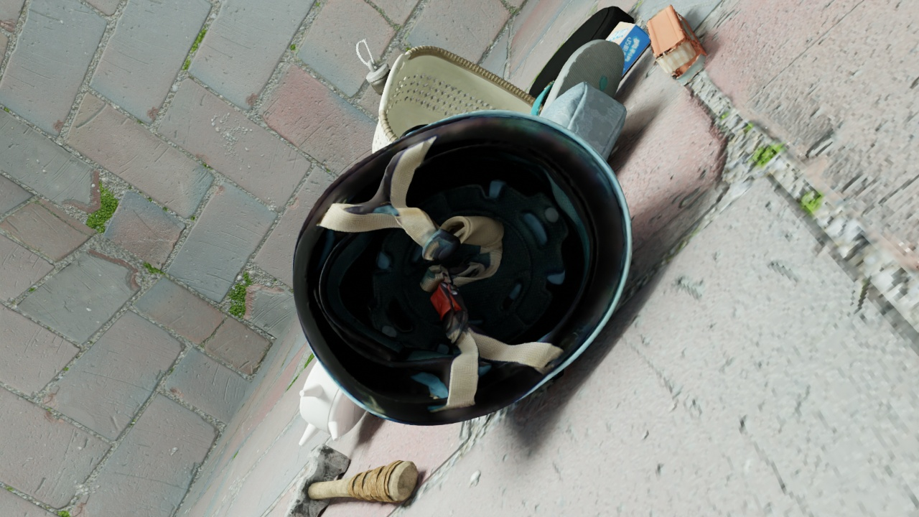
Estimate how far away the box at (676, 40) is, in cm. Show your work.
Opposite edges: (653, 15), (693, 76)
Real size ≈ 7.9 cm
Size in the image = √((693 − 653)² + (76 − 15)²) = 73 px
Focal length ≈ 660 px
Depth = focal length × real size ÷ size in the image = 660 × 7.9 ÷ 73 = 71.4 cm
